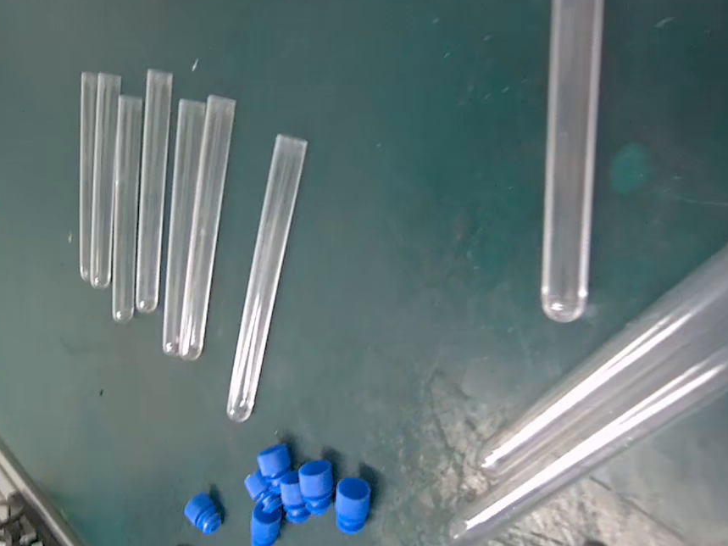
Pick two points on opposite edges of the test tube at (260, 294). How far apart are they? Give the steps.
Real size ~ 15.5 cm
Endpoints: (235, 420), (292, 138)
Size in pixels = sqrt((292 - 235)**2 + (420 - 138)**2) = 288 px
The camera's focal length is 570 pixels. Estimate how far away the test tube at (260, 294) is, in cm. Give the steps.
Distance = focal length * real size / size in pixels = 570 * 15.5 / 288 = 30.7 cm
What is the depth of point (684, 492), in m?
0.18
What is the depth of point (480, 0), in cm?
22.9
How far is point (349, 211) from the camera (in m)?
0.28
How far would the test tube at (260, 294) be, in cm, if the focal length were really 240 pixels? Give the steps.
Distance = focal length * real size / size in pixels = 240 * 15.5 / 288 = 12.9 cm
